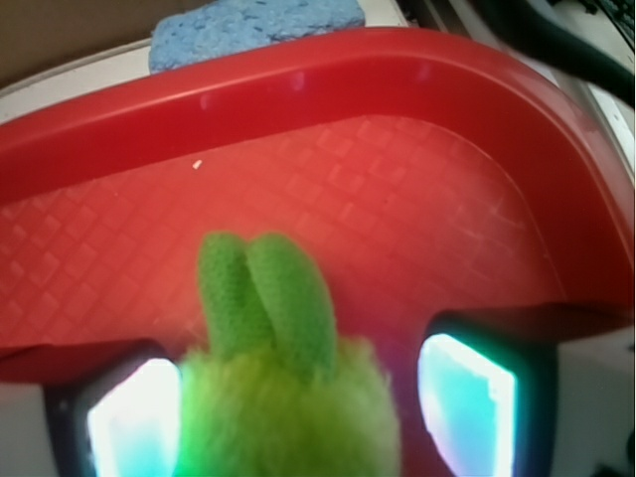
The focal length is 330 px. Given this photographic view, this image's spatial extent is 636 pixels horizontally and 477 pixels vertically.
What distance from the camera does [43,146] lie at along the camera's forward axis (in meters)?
0.08

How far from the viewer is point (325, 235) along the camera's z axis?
8.6 cm

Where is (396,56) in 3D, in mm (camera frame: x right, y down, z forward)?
(25, -49, 84)

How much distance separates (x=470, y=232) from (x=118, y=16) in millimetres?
136

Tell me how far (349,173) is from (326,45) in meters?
0.04

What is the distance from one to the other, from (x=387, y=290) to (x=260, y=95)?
61 millimetres

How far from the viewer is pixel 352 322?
7.8 centimetres

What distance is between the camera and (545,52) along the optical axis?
9.3cm

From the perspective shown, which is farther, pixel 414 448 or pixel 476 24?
pixel 476 24

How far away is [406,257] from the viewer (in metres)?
0.08

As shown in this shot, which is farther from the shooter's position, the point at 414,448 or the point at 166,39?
the point at 166,39

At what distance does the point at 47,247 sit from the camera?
0.295 ft

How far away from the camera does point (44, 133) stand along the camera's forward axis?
0.268 feet

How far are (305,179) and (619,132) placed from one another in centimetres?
9.0

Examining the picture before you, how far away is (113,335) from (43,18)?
0.11 meters

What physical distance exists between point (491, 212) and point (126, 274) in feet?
0.32

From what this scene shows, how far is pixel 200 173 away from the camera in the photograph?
9.4 cm

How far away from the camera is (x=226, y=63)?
85 millimetres

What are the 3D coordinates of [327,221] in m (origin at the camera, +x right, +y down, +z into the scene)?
(0.007, -0.006, 0.087)

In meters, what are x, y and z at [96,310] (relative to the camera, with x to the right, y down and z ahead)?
(-0.054, 0.018, 0.084)
